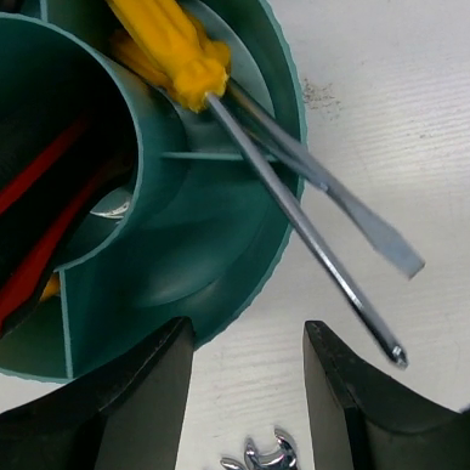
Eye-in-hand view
If the goal is clearance from the yellow handle at pixel [174, 55], is the correct sideways move for the gripper right or left?
Answer: right
Is it true that advancing the gripper 10 centimeters would make its fingertips undershoot the yellow handle at pixel [174, 55]? Answer yes or no.
Answer: no
